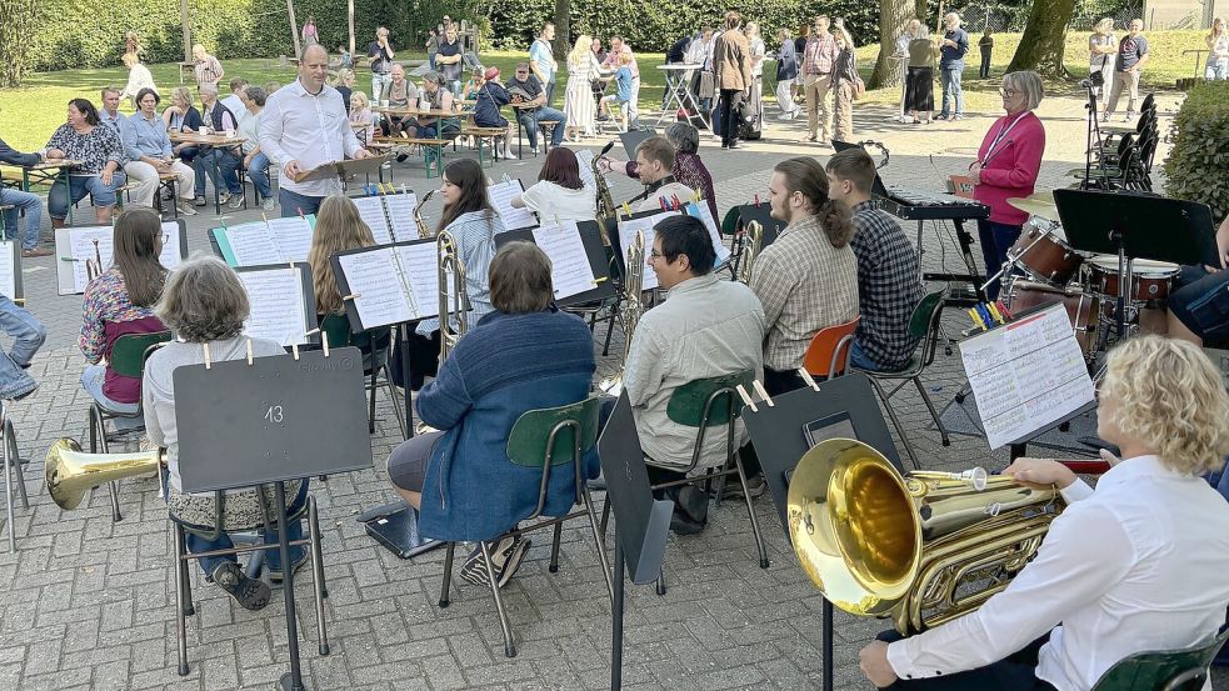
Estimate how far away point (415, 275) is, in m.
5.461
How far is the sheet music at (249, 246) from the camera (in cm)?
593.4
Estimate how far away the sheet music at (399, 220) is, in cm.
670.7
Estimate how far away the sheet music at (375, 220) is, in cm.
660.9
